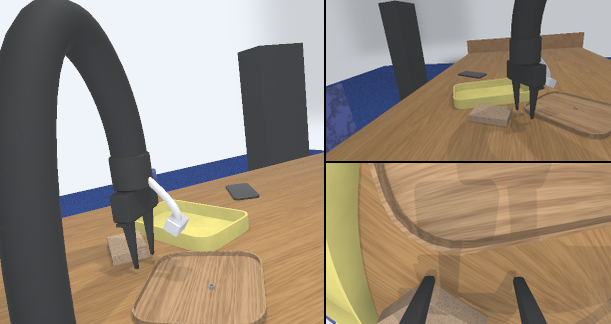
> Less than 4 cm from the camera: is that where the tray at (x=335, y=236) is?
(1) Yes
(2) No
(2)
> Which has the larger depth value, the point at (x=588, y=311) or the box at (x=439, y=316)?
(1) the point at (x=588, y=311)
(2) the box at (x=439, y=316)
(1)
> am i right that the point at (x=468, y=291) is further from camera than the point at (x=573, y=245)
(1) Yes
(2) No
(1)
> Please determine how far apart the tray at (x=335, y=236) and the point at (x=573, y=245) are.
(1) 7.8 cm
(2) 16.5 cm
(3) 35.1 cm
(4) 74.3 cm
(2)
